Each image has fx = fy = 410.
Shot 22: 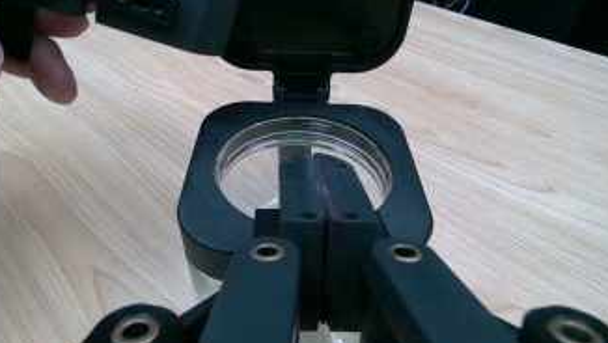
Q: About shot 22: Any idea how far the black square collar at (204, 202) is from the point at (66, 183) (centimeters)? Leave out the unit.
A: 16.2
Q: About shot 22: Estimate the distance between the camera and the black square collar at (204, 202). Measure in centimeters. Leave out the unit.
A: 11.5
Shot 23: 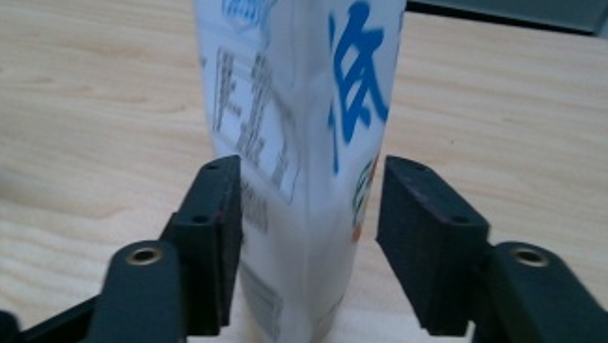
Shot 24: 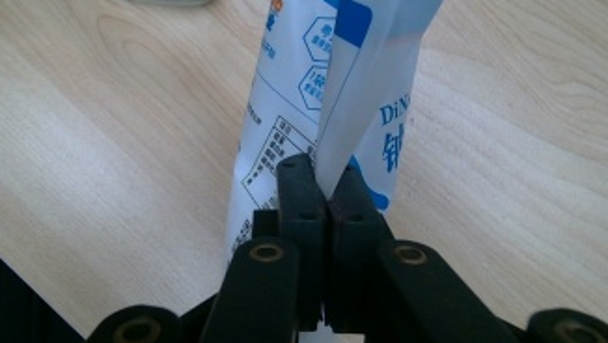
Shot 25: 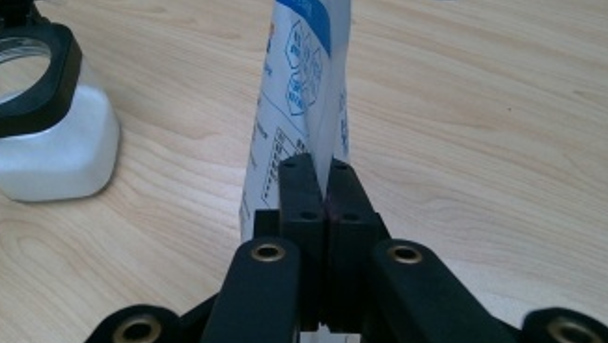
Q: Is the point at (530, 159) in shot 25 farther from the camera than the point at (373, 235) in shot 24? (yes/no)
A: yes
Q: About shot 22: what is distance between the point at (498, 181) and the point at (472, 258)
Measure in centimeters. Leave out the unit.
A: 6.9
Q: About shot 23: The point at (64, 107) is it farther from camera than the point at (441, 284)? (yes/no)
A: yes
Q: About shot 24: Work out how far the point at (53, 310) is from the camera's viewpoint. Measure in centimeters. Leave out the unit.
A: 23.6
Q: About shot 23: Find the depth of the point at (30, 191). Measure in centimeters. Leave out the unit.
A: 22.0
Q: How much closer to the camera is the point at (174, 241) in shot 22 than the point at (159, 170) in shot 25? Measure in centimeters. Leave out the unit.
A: 6.0
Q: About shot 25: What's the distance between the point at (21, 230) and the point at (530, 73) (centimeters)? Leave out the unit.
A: 36.8
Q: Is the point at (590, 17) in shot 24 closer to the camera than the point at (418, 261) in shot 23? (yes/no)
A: no
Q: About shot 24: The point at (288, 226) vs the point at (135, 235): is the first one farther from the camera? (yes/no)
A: no
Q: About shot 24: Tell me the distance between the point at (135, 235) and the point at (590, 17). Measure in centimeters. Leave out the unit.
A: 28.5
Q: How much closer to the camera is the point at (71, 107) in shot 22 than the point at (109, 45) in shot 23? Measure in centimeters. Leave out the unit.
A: 5.7
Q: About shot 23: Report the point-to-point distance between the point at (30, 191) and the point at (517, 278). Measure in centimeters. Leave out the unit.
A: 24.5
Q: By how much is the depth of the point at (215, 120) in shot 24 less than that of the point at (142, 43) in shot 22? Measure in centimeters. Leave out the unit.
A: 15.1
